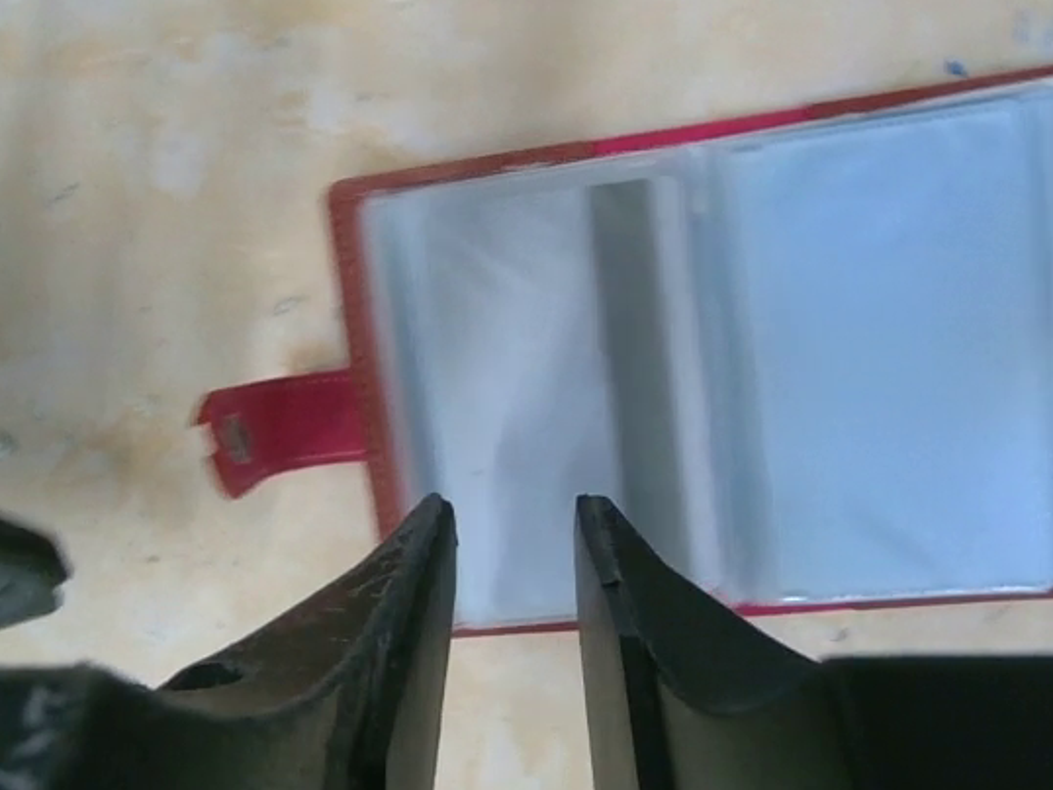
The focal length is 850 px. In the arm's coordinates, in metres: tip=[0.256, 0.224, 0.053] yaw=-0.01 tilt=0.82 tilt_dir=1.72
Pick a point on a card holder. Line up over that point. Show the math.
Card holder: at (731, 351)
Spot straight below the gripper: (544, 481)
Offset right in the image: about 0.039 m
Offset up in the image: about 0.028 m
Image right, in the arm's axes = (cos(yaw), sin(yaw)) = (cos(-0.01), sin(-0.01)) = (1.000, -0.010)
Image up, in the arm's axes = (-sin(yaw), cos(yaw)) = (0.010, 1.000)
Move = offset right * image right + offset up * image up = 0.039 * (1.000, -0.010) + 0.028 * (0.010, 1.000) = (0.039, 0.028) m
New position = tip + move = (0.256, 0.224) + (0.039, 0.028) = (0.295, 0.252) m
Distance to move = sqrt(0.039^2 + 0.028^2) = 0.048 m
Already lined up (within 0.02 m)? 0.048 >= 0.02, so no
